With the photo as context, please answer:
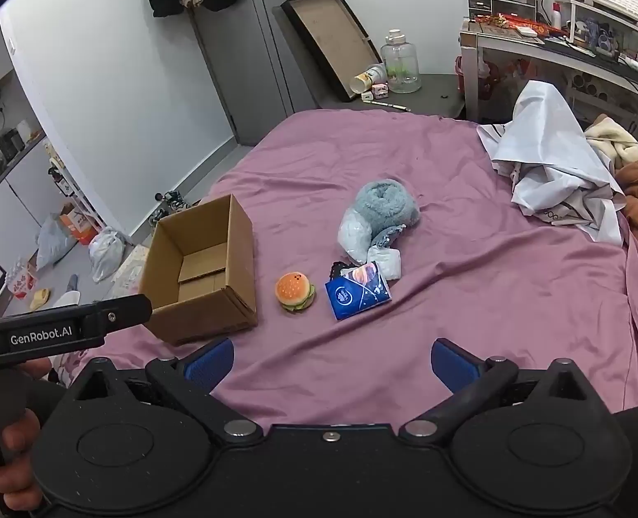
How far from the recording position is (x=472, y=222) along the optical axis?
42.4cm

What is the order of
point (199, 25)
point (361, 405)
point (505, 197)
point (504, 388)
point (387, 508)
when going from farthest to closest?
point (199, 25), point (505, 197), point (361, 405), point (504, 388), point (387, 508)

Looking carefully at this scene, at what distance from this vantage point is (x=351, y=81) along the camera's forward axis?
89.5 cm

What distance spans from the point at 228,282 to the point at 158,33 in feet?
5.098

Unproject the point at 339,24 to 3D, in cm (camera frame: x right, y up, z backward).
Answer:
(6.5, 87.2, -89.7)

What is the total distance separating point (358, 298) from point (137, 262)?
1.239 m

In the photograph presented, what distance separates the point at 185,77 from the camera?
1.344 meters

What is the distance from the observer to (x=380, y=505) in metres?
0.036

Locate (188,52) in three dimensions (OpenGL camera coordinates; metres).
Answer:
(-0.718, 1.122, -1.283)

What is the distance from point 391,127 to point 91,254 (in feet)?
4.790

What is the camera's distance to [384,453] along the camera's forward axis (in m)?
0.049

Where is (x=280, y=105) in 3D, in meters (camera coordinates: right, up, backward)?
(-0.206, 0.806, -1.469)

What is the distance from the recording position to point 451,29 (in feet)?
2.635

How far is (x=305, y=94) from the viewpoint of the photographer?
1352 millimetres

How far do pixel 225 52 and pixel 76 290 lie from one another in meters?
1.509

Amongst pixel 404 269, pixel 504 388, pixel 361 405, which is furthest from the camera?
pixel 404 269

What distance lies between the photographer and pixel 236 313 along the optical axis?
1.251ft

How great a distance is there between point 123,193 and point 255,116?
84.1cm

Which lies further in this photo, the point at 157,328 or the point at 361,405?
the point at 157,328

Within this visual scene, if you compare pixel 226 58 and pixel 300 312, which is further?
pixel 226 58

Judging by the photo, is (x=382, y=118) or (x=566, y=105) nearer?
(x=566, y=105)

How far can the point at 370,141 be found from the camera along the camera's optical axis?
0.642 m

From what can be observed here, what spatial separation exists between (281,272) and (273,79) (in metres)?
1.300
